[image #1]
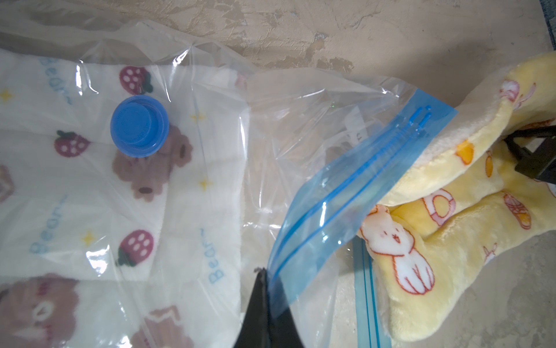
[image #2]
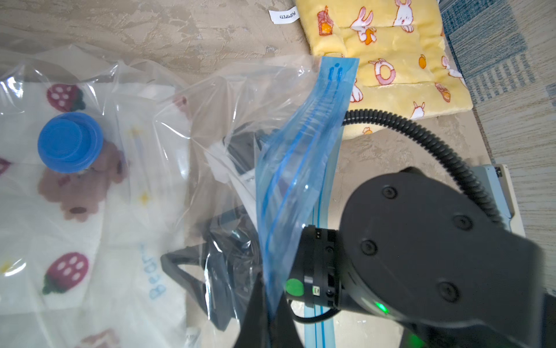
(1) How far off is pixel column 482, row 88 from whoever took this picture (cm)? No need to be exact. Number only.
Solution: 51
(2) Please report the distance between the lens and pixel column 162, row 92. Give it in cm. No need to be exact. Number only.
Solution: 24
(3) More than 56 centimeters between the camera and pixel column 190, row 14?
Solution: Nope.
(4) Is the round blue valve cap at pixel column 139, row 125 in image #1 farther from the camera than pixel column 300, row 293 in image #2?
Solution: Yep.
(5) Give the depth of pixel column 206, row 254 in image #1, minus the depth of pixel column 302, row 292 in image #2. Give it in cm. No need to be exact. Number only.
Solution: 5
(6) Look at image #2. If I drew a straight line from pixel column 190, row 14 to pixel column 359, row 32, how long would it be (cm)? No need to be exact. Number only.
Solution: 28
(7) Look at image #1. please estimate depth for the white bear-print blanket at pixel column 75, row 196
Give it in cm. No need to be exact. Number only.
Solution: 18
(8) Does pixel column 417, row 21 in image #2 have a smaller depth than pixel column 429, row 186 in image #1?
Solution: Nope.
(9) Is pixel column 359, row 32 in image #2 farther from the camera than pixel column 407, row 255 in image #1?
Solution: Yep.
